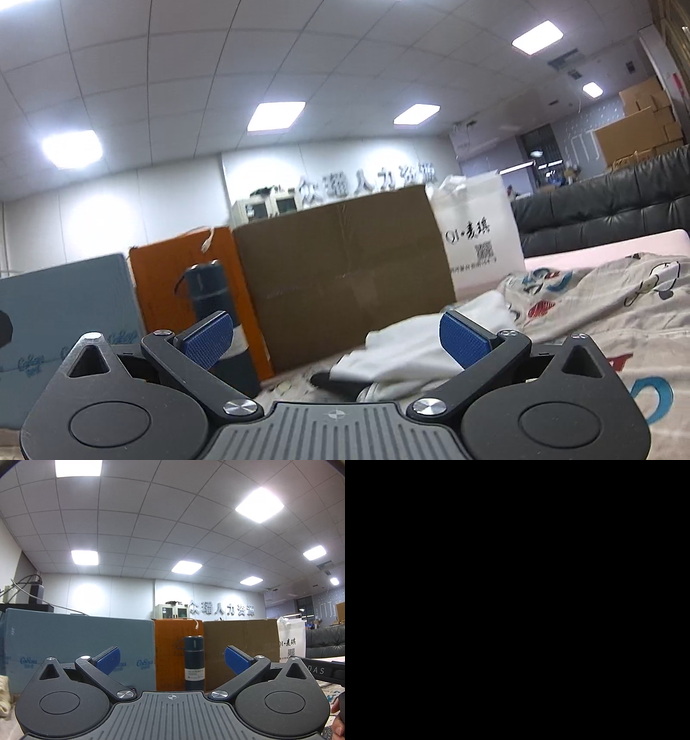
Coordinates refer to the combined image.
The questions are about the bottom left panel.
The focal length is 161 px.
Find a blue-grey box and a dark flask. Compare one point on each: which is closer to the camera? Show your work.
Blue-grey box: pixel (81, 642), depth ~ 37.3 cm
Dark flask: pixel (194, 662), depth ~ 48.3 cm
Compare the depths: 37.3 < 48.3
Closer: blue-grey box
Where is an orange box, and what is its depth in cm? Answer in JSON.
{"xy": [170, 653], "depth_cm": 52.9}
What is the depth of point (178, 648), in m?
0.535
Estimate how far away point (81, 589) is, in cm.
362.9
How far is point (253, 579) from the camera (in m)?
4.411
